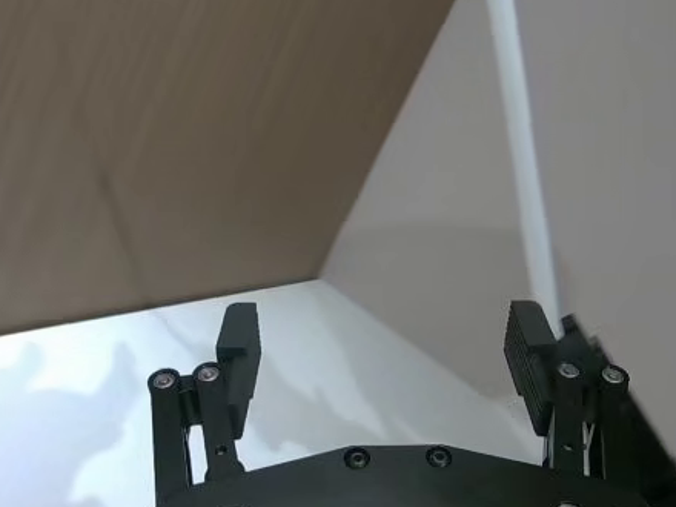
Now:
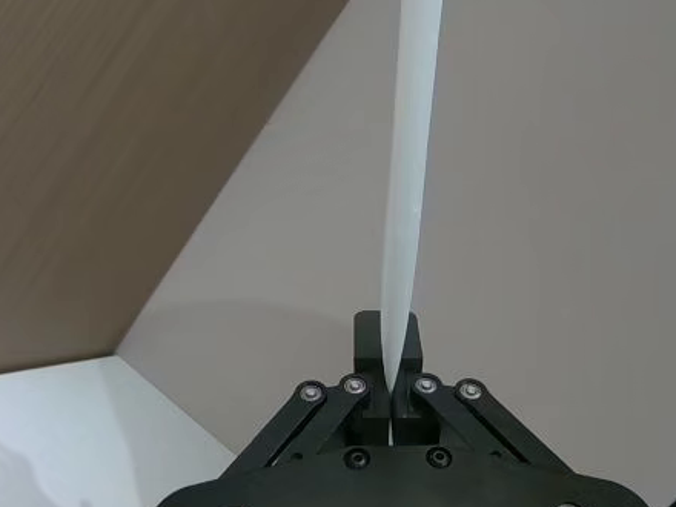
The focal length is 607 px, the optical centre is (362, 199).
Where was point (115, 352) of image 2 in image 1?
[319, 276]
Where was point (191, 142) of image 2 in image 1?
[364, 80]
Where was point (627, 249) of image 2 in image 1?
out of view
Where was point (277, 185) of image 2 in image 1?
[446, 110]
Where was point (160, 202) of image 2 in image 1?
[343, 138]
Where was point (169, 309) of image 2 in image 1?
[361, 234]
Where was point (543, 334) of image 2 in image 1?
out of view
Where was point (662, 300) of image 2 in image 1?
out of view
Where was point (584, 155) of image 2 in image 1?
out of view
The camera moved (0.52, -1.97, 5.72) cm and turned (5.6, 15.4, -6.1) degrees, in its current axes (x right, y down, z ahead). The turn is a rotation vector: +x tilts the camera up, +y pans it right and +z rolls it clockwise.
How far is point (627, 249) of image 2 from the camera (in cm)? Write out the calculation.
Same point in image 1: out of view, so can't triangulate
Estimated depth ≈ 55.7 cm
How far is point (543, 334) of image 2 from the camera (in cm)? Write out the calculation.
Same point in image 1: out of view, so can't triangulate
Estimated depth ≈ 58.5 cm
